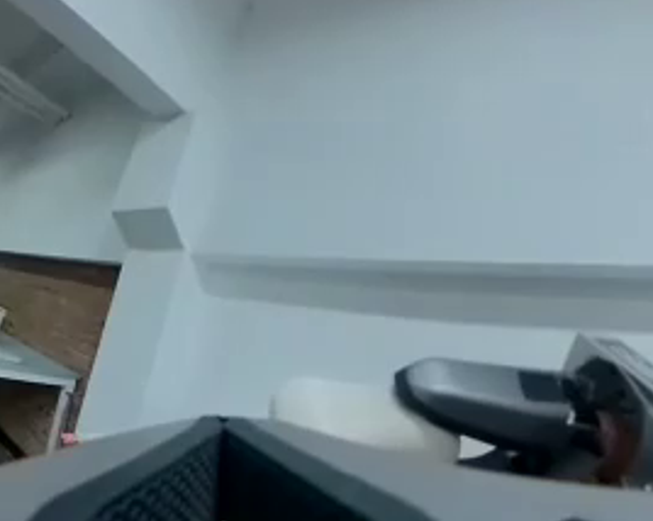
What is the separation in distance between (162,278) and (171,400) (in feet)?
1.702

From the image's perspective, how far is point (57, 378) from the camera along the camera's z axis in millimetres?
1540

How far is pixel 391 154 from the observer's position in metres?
1.261

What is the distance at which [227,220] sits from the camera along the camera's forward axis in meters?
1.433

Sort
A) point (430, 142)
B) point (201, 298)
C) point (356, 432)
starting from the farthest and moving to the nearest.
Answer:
point (201, 298) → point (430, 142) → point (356, 432)

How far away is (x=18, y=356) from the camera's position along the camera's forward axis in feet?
4.917

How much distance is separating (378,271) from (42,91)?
11.525ft

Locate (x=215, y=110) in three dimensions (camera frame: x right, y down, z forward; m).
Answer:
(-0.499, -0.711, 1.589)

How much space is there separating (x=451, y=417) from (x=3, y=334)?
3.032 meters

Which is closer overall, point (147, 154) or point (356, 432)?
point (356, 432)

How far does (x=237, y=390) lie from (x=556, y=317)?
43.89 inches

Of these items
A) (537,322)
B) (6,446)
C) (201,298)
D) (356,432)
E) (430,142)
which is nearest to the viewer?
(356,432)

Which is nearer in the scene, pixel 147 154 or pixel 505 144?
pixel 505 144

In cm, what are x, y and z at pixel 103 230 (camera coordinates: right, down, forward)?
(-126.0, -16.8, 183.3)

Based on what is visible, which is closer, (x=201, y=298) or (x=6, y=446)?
(x=201, y=298)

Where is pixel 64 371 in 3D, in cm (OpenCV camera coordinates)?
(-144.0, 66.5, 169.6)

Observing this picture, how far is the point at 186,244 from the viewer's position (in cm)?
145.3

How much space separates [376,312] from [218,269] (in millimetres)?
703

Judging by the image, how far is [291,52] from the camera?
163.1 centimetres

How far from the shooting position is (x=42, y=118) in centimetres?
253.4

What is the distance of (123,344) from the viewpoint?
1.405 meters

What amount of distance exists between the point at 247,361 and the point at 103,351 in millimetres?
690

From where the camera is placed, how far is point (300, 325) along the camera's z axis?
4.475 feet
